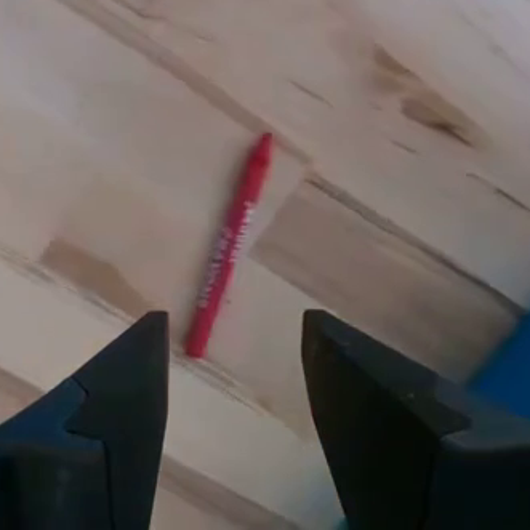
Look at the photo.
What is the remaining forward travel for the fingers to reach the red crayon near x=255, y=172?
88mm
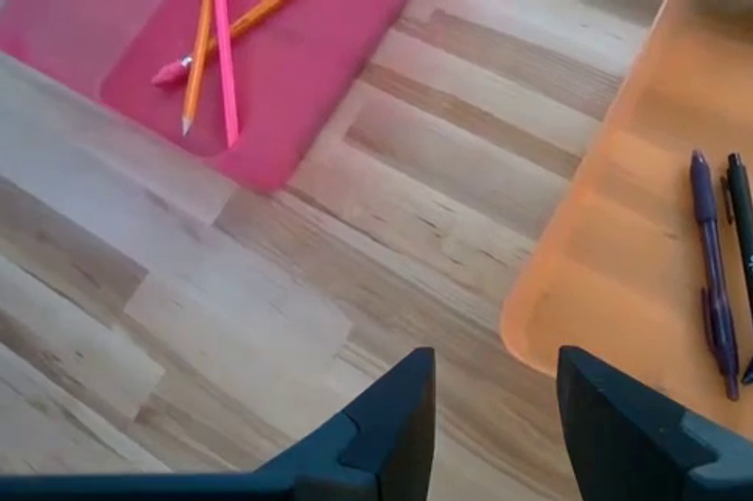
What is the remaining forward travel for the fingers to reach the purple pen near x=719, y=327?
150mm
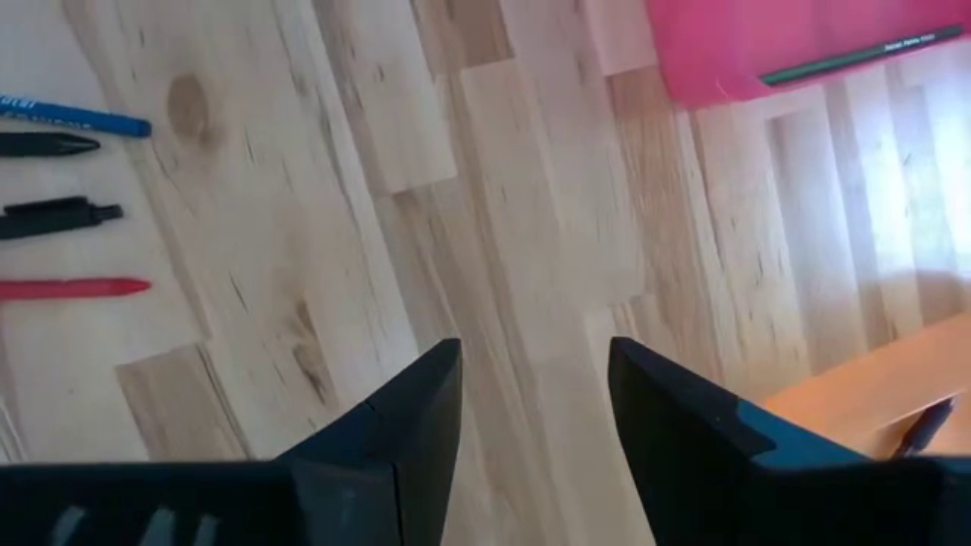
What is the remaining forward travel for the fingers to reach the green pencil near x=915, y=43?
229mm
